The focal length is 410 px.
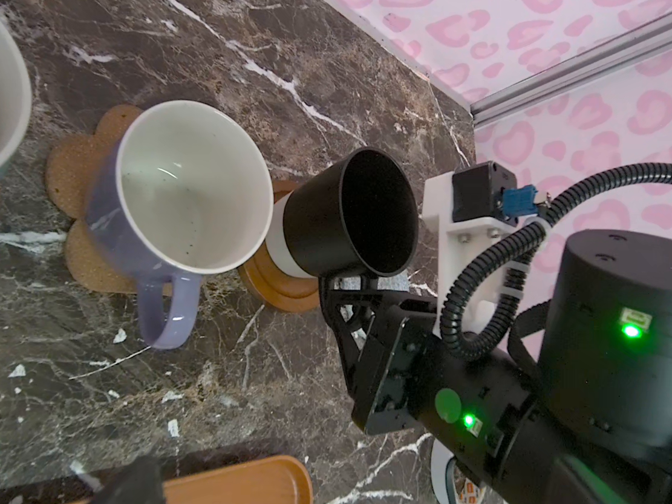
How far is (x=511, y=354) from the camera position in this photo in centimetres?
19.8

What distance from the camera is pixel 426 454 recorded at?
1.514ft

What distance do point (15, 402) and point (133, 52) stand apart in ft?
0.737

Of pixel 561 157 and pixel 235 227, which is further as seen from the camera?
pixel 561 157

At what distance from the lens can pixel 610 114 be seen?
0.590 meters

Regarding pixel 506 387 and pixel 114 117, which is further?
pixel 114 117

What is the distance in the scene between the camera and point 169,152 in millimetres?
263

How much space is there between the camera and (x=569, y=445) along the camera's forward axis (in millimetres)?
157

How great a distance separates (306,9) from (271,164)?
7.21 inches

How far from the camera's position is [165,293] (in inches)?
9.70

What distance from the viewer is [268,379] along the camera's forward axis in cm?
33.6

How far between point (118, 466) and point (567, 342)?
260 mm

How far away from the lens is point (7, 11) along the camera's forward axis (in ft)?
0.826

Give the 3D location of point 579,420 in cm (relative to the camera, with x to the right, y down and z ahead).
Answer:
(8.7, 5.6, 14.3)

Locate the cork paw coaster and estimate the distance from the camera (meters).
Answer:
(79, 180), 0.259 meters

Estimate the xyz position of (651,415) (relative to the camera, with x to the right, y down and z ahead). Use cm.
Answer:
(10.2, 4.9, 12.8)

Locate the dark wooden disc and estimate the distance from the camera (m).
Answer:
[279, 287], 0.345 m

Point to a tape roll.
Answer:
(456,489)

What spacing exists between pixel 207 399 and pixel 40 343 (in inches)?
4.32

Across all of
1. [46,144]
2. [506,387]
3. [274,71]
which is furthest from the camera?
[274,71]

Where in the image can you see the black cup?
(351, 213)
